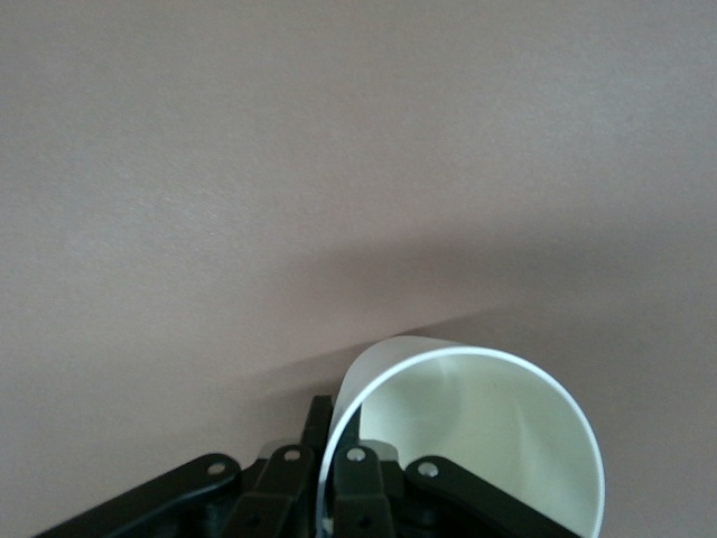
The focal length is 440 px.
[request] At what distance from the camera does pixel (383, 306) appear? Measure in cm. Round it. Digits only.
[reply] 20
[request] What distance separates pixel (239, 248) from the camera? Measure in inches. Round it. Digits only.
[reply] 8
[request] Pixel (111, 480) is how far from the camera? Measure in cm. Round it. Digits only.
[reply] 20
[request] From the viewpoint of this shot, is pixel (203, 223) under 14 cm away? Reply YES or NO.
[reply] NO
